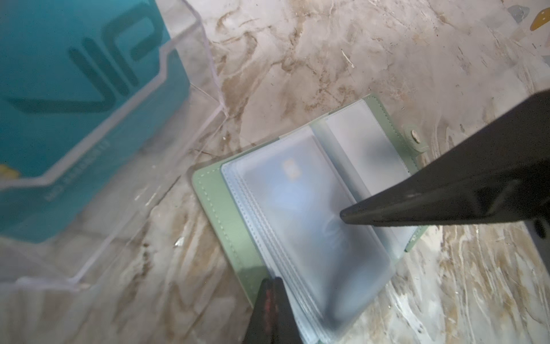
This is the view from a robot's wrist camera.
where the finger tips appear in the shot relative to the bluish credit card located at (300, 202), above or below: Below
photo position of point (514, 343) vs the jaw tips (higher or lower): Lower
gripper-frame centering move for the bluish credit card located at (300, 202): Right 2 centimetres; up 3 centimetres
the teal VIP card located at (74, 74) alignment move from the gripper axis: Left 6 centimetres; up 9 centimetres
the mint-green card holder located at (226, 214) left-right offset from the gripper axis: Left 2 centimetres
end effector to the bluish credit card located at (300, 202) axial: 3 centimetres
